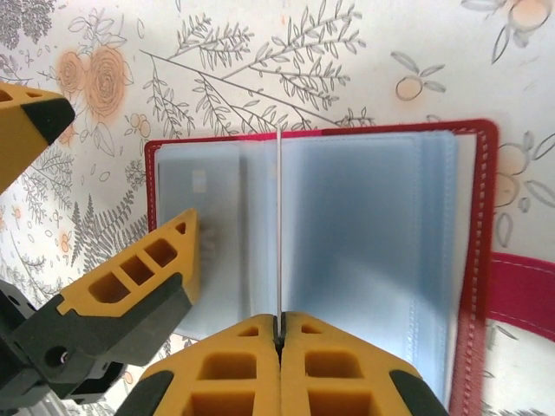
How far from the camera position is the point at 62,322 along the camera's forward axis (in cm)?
10.4

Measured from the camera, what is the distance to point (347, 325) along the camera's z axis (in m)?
0.131

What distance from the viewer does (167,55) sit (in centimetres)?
17.8

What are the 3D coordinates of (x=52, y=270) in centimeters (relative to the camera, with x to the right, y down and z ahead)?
(-17.8, 5.0, 26.6)

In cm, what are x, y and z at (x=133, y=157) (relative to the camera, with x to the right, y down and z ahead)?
(-8.6, -2.9, 20.1)

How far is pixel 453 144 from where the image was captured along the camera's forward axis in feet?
0.346

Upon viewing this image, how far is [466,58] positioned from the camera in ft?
0.352

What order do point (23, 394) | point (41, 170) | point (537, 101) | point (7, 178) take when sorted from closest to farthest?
point (537, 101) → point (23, 394) → point (7, 178) → point (41, 170)

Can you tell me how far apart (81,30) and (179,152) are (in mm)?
128

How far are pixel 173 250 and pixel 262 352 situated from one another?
0.259 ft

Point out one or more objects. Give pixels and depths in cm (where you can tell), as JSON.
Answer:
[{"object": "thin sheet", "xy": [279, 224]}, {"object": "card holder", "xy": [365, 217], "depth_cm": 12.4}]

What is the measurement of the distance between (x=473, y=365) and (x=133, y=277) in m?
0.123

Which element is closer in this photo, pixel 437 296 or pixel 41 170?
pixel 437 296

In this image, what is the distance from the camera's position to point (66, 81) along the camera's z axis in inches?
9.16

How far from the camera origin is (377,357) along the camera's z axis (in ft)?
0.223

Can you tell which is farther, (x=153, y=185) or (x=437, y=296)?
(x=153, y=185)

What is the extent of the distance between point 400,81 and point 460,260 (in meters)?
0.064

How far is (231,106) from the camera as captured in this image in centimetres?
15.9
